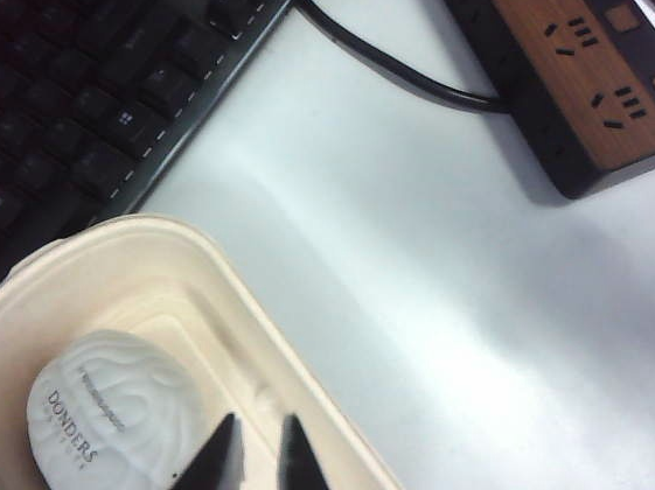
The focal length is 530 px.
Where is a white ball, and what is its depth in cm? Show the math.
Position in the image: (115, 414)
Edge pixels: (27, 410), (202, 410)
Span in the image = 202 - 27 = 175 px
Physical span ≈ 6.3 cm
Distance = focal length * physical span / span in the image = 530 * 6.3 / 175 = 19.1 cm
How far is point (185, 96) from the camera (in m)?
0.244
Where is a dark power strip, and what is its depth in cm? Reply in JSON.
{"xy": [585, 72], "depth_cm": 25.0}
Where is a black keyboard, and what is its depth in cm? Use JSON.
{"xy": [84, 51], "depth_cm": 24.0}
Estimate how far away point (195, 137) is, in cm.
27.4
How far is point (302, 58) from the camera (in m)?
0.290
